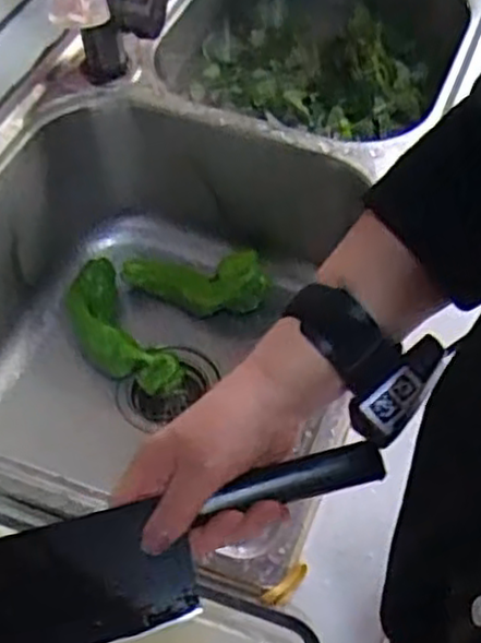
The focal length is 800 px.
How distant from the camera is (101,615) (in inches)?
17.80

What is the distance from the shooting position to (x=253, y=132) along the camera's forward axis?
847 millimetres

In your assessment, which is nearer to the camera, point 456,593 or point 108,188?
point 456,593

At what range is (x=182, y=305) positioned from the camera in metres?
0.93

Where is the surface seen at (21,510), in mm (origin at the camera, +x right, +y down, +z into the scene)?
(-153, 133, 568)

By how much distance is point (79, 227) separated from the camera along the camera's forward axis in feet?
3.00

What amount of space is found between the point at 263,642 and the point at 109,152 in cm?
57.1

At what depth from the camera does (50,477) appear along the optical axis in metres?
0.60

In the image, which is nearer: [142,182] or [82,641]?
[82,641]

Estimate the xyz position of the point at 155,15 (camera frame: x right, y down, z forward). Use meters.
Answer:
(-0.081, -0.297, 0.813)

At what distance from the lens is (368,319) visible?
46.9cm

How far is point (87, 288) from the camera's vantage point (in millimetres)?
900

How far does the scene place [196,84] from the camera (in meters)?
0.98

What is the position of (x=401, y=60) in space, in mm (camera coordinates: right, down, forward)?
(195, -312, 963)

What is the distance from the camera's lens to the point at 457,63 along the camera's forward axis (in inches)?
34.27

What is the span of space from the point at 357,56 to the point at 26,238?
1.421 feet

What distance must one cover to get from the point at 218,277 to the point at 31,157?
228mm

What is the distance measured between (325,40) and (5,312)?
1.665ft

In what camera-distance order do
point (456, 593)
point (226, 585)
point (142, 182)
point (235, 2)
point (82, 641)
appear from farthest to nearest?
1. point (235, 2)
2. point (142, 182)
3. point (226, 585)
4. point (82, 641)
5. point (456, 593)

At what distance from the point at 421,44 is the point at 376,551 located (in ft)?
2.18

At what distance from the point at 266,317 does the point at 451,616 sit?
624 mm

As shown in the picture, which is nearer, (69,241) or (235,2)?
(69,241)

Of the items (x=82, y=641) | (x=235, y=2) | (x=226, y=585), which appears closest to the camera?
(x=82, y=641)
